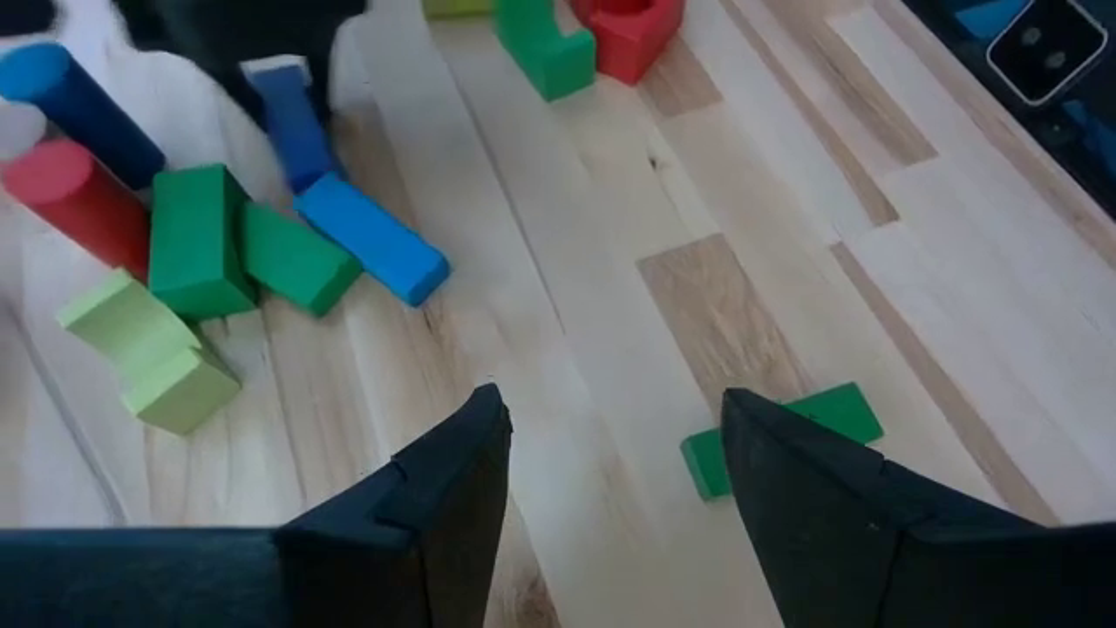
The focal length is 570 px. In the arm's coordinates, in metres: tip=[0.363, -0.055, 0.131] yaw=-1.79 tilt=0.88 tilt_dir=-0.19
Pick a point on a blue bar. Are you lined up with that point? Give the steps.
Blue bar: pixel (44, 79)
Going straight down, the gripper lands at: (606, 530)
Gap right in the image ≈ -0.219 m
Gap up in the image ≈ 0.158 m
Image right, in the arm's axes = (cos(yaw), sin(yaw)) = (cos(-1.79), sin(-1.79)) = (-0.217, -0.976)
Image up, in the arm's axes = (-sin(yaw), cos(yaw)) = (0.976, -0.217)
Move = gap right × image right + gap up × image up = -0.219 × (-0.217, -0.976) + 0.158 × (0.976, -0.217) = (0.202, 0.179) m
Target = tip + move = (0.363, -0.055) + (0.202, 0.179) = (0.565, 0.124) m
Distance to move = √(0.202² + 0.179²) = 0.270 m
Lined up (within 0.02 m)? 0.270 ≥ 0.02, so no
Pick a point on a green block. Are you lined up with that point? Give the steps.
Green block: pixel (199, 281)
Going straight down, the gripper lands at: (606, 530)
Gap right in the image ≈ -0.158 m
Gap up in the image ≈ 0.088 m
Image right, in the arm's axes = (cos(yaw), sin(yaw)) = (cos(-1.79), sin(-1.79)) = (-0.217, -0.976)
Image up, in the arm's axes = (-sin(yaw), cos(yaw)) = (0.976, -0.217)
Move = gap right × image right + gap up × image up = -0.158 × (-0.217, -0.976) + 0.088 × (0.976, -0.217) = (0.120, 0.135) m
Target = tip + move = (0.363, -0.055) + (0.120, 0.135) = (0.483, 0.080) m
Distance to move = √(0.120² + 0.135²) = 0.181 m
Lined up (within 0.02 m)? 0.181 ≥ 0.02, so no
